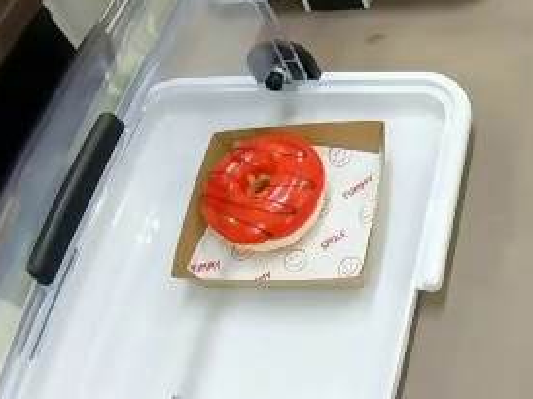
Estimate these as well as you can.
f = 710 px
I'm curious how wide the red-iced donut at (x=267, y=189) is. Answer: 8.7cm
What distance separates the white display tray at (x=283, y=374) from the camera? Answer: 45.1cm
